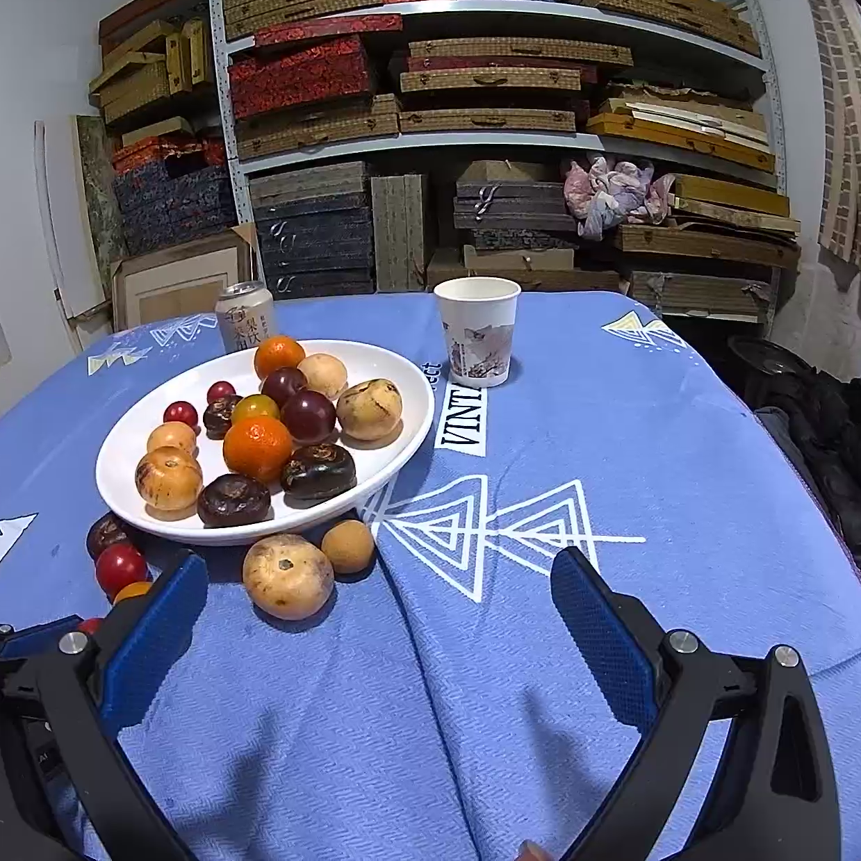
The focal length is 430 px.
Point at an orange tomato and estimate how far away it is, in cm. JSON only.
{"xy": [275, 354], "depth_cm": 36.3}
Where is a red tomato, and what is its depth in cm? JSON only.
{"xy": [121, 564], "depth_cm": 19.7}
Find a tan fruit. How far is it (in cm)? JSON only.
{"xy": [287, 573], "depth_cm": 18.8}
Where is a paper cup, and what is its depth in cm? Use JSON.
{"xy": [476, 307], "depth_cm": 32.0}
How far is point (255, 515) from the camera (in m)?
0.226
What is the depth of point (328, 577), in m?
0.194
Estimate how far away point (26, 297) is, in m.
1.047
